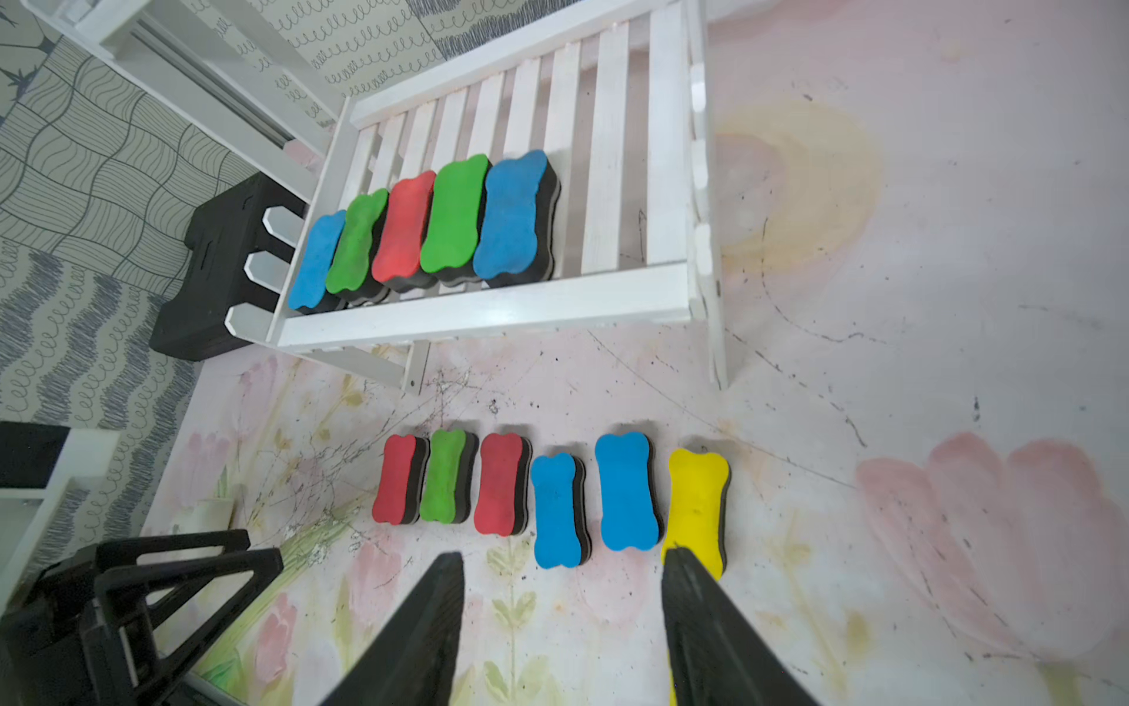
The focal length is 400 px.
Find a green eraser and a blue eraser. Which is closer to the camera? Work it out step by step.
Green eraser: pixel (444, 506), depth ≈ 32.1 cm
Blue eraser: pixel (633, 520), depth ≈ 26.0 cm
Compare the depths: 26.0 < 32.1
Answer: blue eraser
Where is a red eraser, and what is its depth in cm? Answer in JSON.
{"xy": [406, 449], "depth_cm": 35.7}
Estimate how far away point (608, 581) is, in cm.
27.2
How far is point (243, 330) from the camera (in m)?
0.262
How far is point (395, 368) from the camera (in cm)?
37.8
